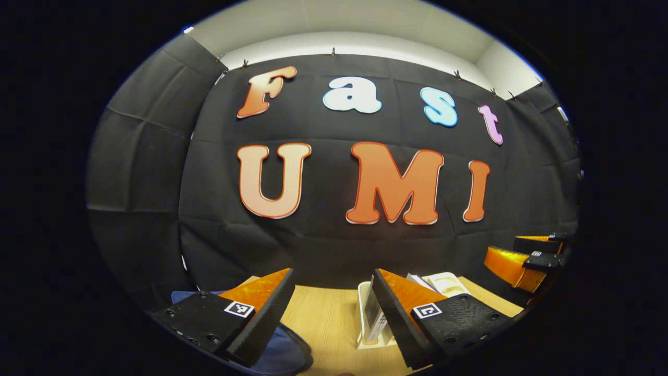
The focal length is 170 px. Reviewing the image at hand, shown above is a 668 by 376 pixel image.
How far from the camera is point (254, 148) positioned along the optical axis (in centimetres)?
59.5

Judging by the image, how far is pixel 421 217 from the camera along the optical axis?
1.825 ft

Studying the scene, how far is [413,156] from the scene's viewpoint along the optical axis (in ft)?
1.810

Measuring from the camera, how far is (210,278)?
0.586 metres

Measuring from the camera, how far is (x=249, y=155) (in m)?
0.599

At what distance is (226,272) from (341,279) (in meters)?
0.583

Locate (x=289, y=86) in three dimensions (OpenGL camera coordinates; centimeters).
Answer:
(-18.9, 53.3, -58.9)

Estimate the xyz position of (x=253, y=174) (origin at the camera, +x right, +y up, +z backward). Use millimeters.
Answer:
(-312, 79, -604)

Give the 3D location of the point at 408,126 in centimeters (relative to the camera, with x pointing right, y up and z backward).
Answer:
(29.6, 28.7, -55.7)

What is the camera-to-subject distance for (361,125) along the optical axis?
563 millimetres

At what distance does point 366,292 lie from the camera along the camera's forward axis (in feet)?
1.449

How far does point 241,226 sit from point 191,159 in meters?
0.444

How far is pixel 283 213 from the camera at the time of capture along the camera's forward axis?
60.1 centimetres

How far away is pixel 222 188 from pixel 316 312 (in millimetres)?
694

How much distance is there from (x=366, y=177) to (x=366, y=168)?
0.114 ft

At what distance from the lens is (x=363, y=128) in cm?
56.2

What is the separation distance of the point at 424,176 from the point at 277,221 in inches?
22.95

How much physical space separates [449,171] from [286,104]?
0.715 meters
